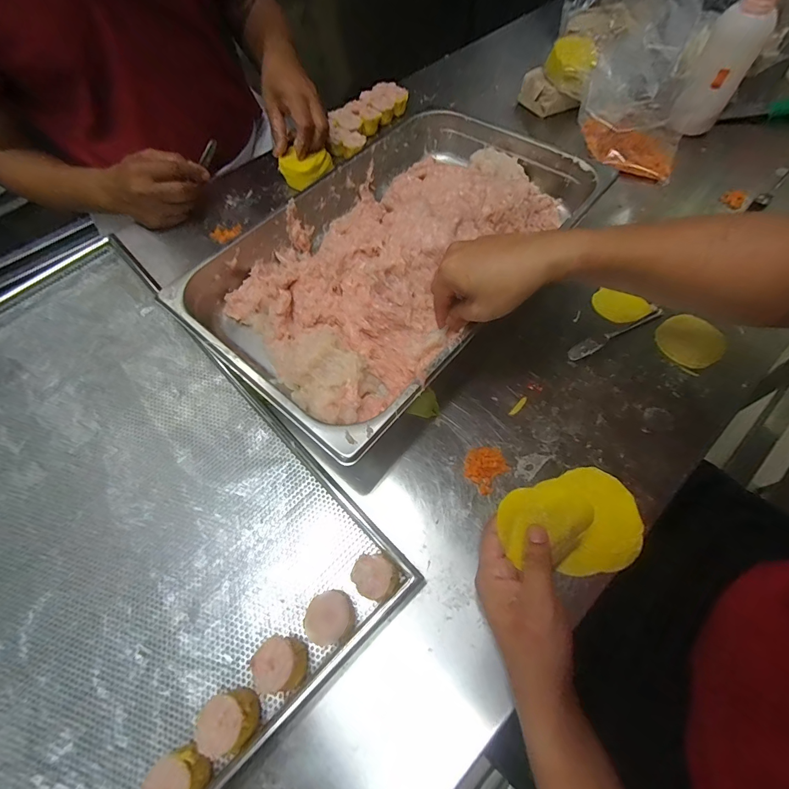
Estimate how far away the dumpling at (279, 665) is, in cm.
32.1
